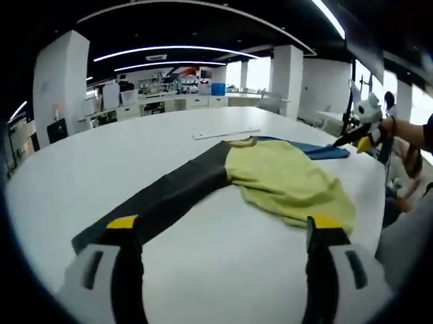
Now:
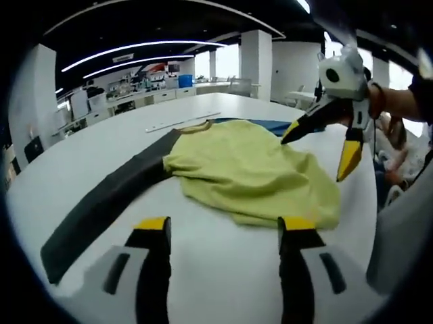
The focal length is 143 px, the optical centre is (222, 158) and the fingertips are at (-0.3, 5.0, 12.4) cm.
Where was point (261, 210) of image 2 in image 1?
[304, 216]
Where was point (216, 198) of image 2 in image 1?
[274, 205]
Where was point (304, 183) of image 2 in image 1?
[332, 200]
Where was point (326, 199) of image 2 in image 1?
[346, 213]
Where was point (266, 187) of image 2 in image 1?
[307, 200]
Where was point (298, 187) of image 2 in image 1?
[328, 202]
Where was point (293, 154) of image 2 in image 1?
[325, 177]
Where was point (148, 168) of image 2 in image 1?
[212, 175]
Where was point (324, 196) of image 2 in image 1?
[345, 211]
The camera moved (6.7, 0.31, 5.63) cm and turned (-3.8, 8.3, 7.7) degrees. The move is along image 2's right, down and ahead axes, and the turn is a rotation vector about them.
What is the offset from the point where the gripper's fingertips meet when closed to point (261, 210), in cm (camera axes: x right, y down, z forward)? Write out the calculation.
Match in image 1: (304, 216)
Lens distortion: too large to triangulate
Depth ≈ 15.8 cm
Right of the camera ≈ 4.6 cm
Down from the camera ≈ 6.2 cm
From the fingertips = (right, down, depth) - fingertips = (4.6, 6.2, 15.8) - (-0.3, 5.0, 12.4) = (4.9, 1.2, 3.4) cm
Between the fingers? no
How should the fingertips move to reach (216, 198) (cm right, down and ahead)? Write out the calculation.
Match in image 1: (274, 205)
Lens distortion: too large to triangulate
Depth ≈ 17.7 cm
Right of the camera = (x - centre x) * depth / focal length = (216 - 222) * 17.7 / 143 = -0.7 cm
Down from the camera = (y - centre y) * depth / focal length = (198 - 158) * 17.7 / 143 = 5.0 cm
From the fingertips = (right, down, depth) - fingertips = (-0.7, 5.0, 17.7) - (-0.3, 5.0, 12.4) = (-0.4, 0.0, 5.3) cm
Between the fingers? no
